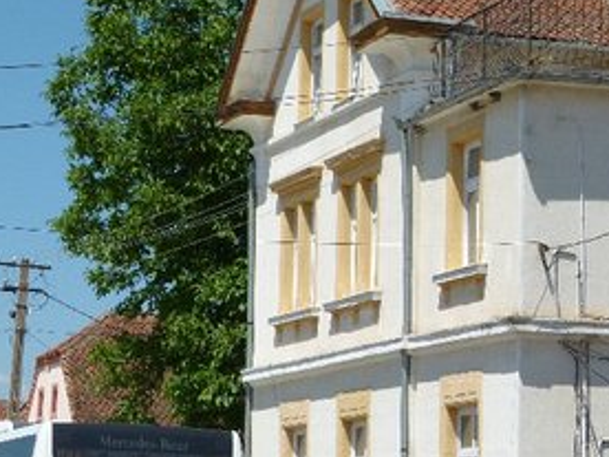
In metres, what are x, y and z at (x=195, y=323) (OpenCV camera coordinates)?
(-1.92, 1.67, 42.92)

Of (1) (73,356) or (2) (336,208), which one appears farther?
(1) (73,356)

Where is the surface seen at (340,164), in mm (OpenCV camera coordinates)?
(518, -910, 34631)

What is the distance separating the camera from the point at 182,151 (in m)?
43.5

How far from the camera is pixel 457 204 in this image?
31.0 meters

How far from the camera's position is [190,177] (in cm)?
4357

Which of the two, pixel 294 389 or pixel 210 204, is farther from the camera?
pixel 210 204

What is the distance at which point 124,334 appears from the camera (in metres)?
45.1

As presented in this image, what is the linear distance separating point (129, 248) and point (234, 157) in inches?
97.7

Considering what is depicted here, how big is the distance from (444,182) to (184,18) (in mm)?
14427

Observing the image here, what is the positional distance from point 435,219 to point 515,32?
2.71 metres

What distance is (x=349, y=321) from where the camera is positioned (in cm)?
3434

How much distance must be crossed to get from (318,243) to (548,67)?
7.38m

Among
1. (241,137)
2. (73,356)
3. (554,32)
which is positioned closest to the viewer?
(554,32)

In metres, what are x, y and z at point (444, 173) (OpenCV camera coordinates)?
(1.80, -0.71, 31.19)

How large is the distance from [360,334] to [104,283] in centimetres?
1091

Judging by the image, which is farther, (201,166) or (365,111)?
(201,166)

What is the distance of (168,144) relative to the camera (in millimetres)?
43452

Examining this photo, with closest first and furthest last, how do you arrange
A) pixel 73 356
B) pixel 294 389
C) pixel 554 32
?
pixel 554 32 < pixel 294 389 < pixel 73 356

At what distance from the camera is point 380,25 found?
3131cm

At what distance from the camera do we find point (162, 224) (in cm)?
4323

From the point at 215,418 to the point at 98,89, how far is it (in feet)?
21.2

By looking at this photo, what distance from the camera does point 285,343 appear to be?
122 feet
